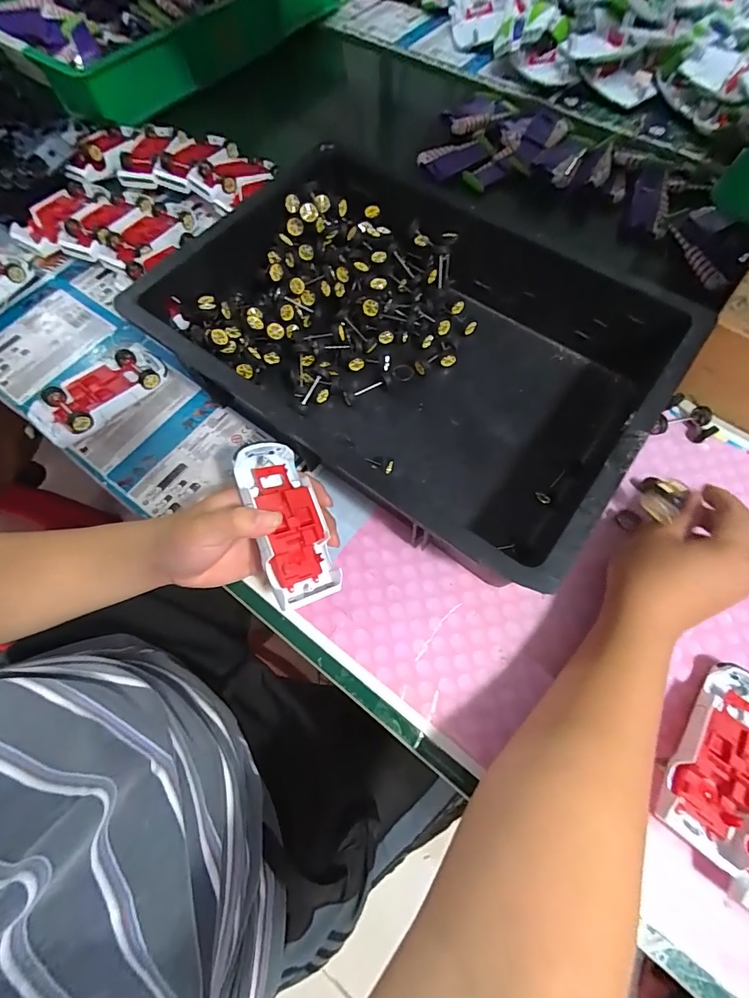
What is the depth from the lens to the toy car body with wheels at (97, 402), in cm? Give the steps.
Opposite edges: (38, 430), (154, 356)
True size across the line of sight ≈ 14.4 cm
Size in pixels = √((154 - 38)² + (430 - 356)²) = 138 px
Focal length ≈ 420 px
Distance = focal length · true size / size in pixels = 420 · 14.4 / 138 = 43.8 cm
